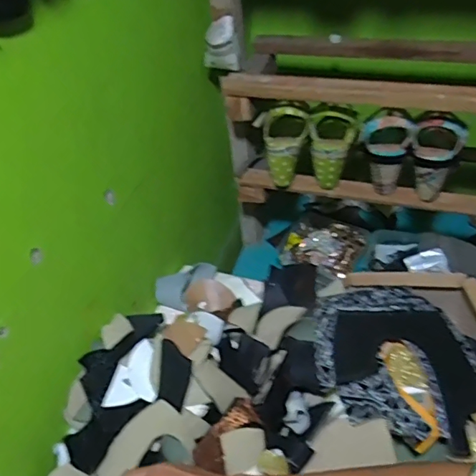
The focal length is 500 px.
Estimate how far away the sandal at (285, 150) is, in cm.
89.7
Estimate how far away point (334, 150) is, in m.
0.850
